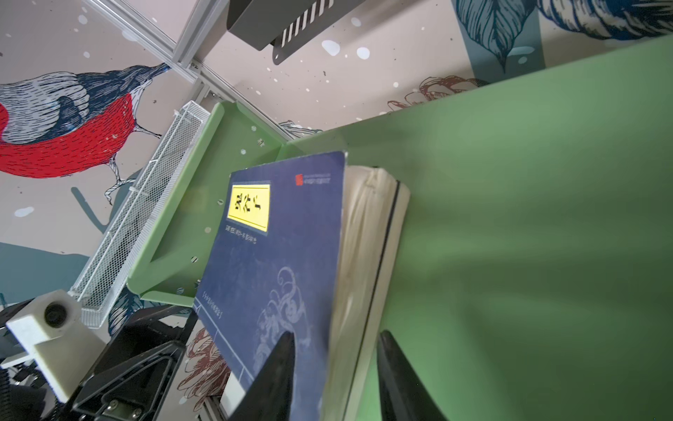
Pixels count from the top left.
Which way is the cover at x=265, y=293 from the fingertips, left or right, and how far?
(A) 4.1 cm right (B) 4.1 cm left
-> B
What is the two-direction offset between the gripper axis and the book, in centimetres?
-> 1.8 cm left / 0.3 cm up
How far away does the book sit from the point where this was shot?
(A) 23.4 cm (B) 12.3 cm
-> B
